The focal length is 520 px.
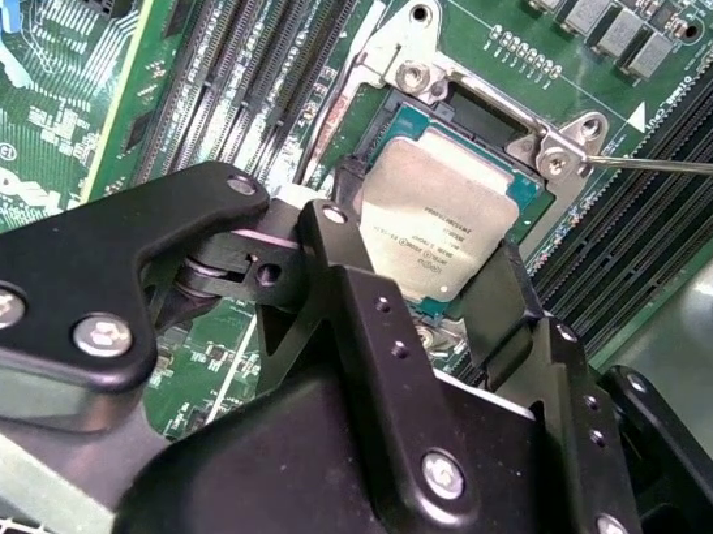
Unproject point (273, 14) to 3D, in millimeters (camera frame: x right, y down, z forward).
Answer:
(-20, -62, 127)

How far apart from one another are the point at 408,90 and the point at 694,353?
0.119 m

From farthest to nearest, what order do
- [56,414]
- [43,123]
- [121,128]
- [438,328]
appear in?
[438,328], [43,123], [121,128], [56,414]

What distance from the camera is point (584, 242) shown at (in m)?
0.155

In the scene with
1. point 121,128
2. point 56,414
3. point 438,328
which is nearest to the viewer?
point 56,414

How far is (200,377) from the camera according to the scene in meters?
0.189

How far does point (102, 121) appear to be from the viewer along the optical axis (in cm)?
14.3

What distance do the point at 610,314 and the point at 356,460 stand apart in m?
0.130

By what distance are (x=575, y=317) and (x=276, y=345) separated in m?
0.105

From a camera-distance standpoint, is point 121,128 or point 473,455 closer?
point 473,455

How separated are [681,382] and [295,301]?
0.123 m

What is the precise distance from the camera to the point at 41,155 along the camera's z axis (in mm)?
148

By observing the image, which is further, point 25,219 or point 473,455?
point 25,219

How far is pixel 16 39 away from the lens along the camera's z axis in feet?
0.434

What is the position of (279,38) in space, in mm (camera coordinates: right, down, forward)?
(-19, -57, 129)

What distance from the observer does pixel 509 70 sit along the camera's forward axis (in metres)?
0.132

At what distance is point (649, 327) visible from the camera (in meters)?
0.170

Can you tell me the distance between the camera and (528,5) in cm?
12.4

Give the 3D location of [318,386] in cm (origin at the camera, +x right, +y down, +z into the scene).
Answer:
(-0.6, 1.8, 7.7)

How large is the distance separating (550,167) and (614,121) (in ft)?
0.070

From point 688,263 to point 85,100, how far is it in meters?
0.184

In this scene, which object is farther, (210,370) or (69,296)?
(210,370)

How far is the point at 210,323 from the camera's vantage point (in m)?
0.177
